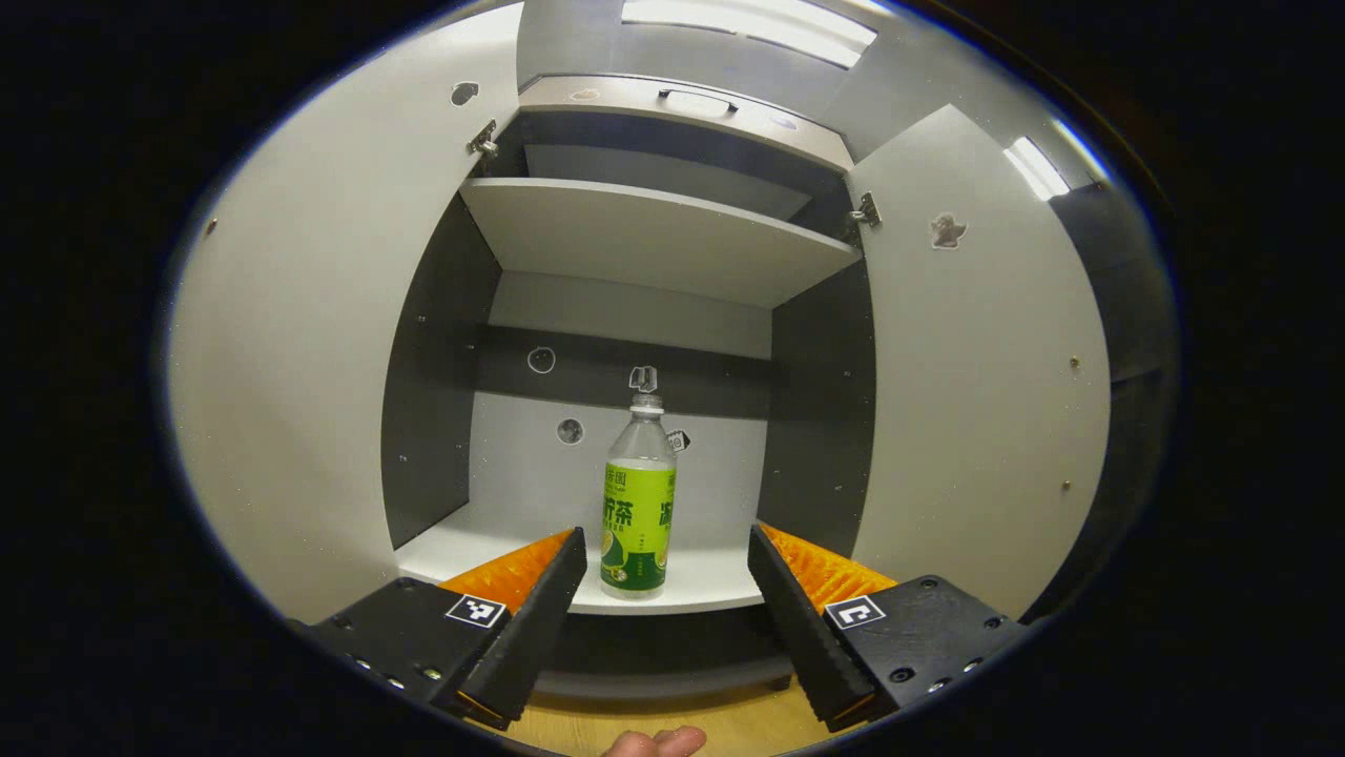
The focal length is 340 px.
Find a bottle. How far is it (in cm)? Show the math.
Position in the image: (638, 494)
Edges: (604, 494), (674, 499)
Span in pixels = sqrt((674 - 604)^2 + (499 - 494)^2) = 70 px
True span: about 5.5 cm
Depth = focal length * true span / span in pixels = 340 * 5.5 / 70 = 26.7 cm
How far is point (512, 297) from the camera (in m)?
0.469
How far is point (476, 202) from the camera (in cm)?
28.2
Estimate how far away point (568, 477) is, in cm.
46.6
